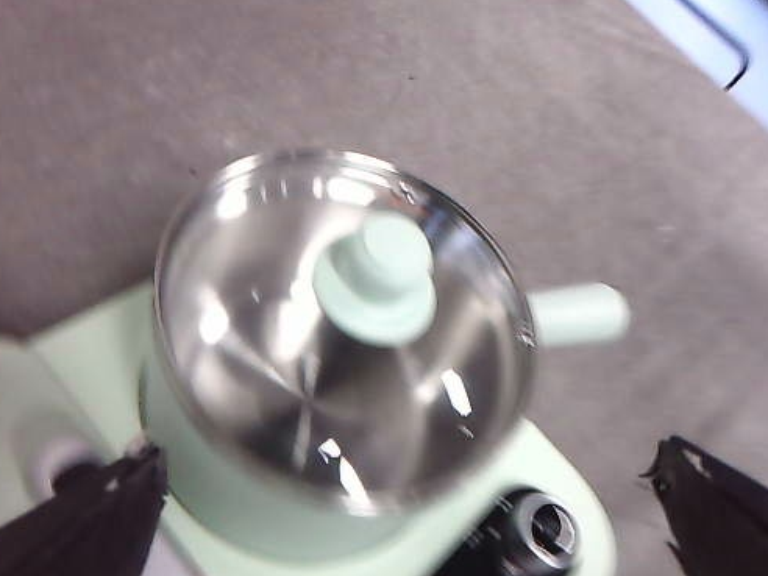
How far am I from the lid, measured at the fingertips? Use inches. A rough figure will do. 5 in
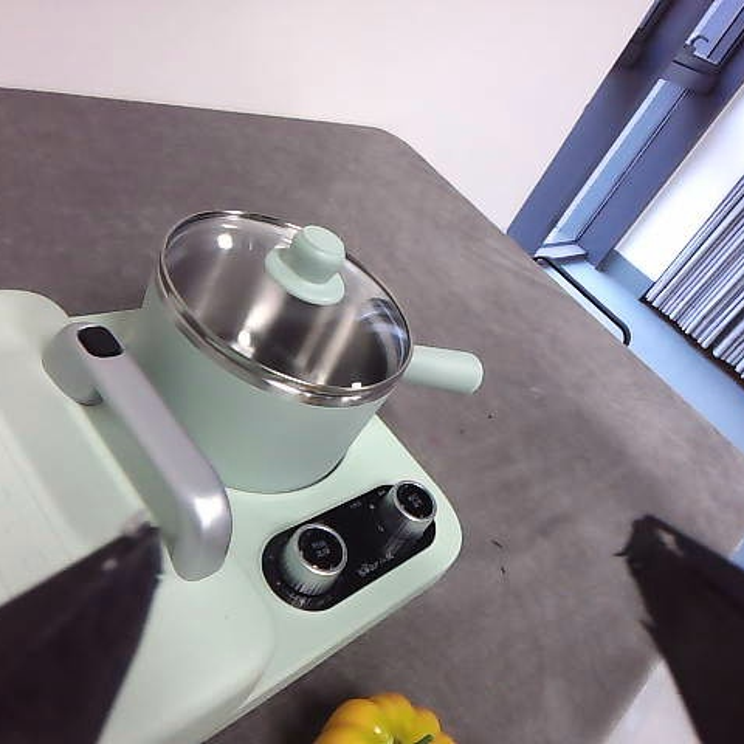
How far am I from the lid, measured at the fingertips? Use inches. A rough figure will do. 12 in
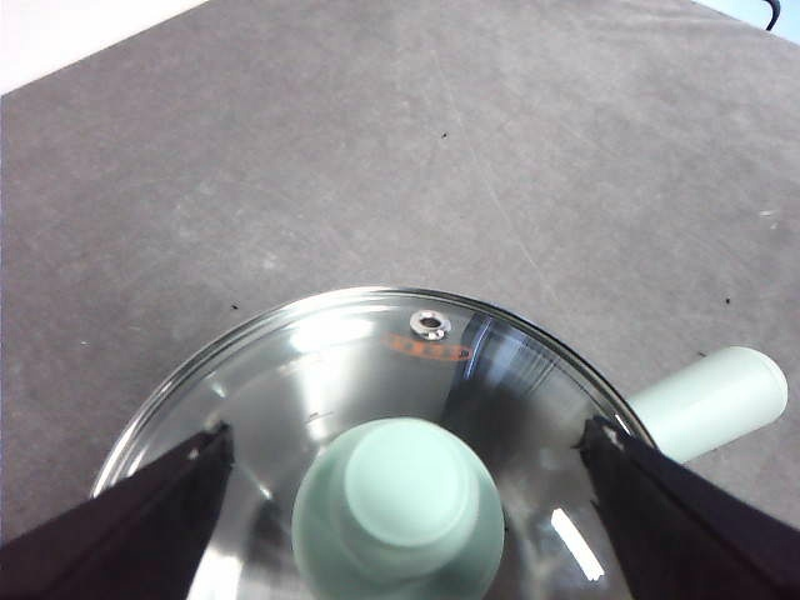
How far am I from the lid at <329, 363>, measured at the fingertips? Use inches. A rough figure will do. 2 in
